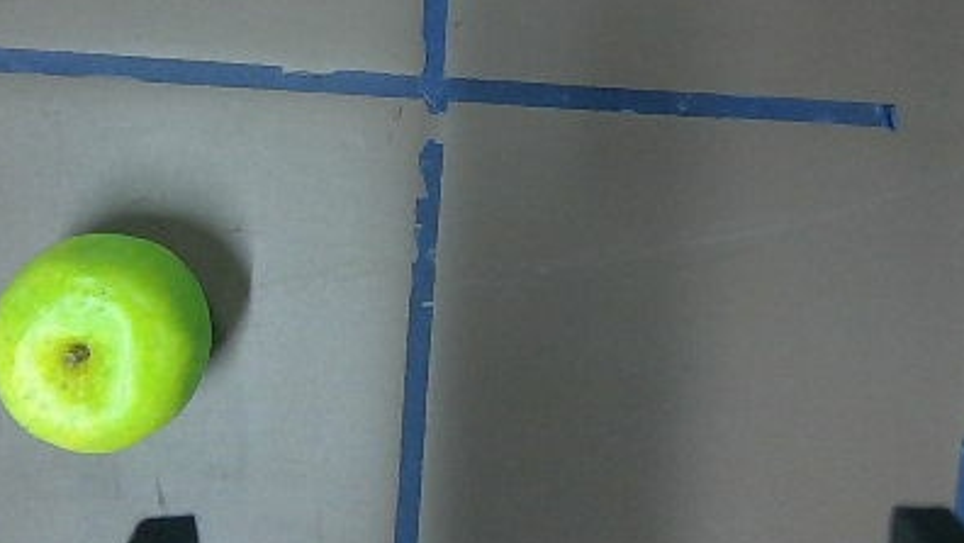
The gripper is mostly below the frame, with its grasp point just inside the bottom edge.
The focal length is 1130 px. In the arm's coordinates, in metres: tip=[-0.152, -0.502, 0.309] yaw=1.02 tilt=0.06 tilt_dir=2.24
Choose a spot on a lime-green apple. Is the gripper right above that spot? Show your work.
Lime-green apple: pixel (101, 344)
Going straight down, the gripper lands at: (470, 227)
Error right in the picture ≈ -0.138 m
Error up in the picture ≈ -0.032 m
Picture right, in the arm's axes = (cos(yaw), sin(yaw)) = (cos(1.02), sin(1.02)) = (0.523, 0.852)
Picture up, in the arm's axes = (-sin(yaw), cos(yaw)) = (-0.852, 0.523)
Move = error right × picture right + error up × picture up = -0.138 × (0.523, 0.852) + (-0.032) × (-0.852, 0.523) = (-0.045, -0.134) m
Goal = tip + move = (-0.152, -0.502) + (-0.045, -0.134) = (-0.197, -0.636) m
Distance to move = √((-0.045)² + (-0.134)²) = 0.141 m
Lined up (within 0.02 m)? 0.141 ≥ 0.02, so no
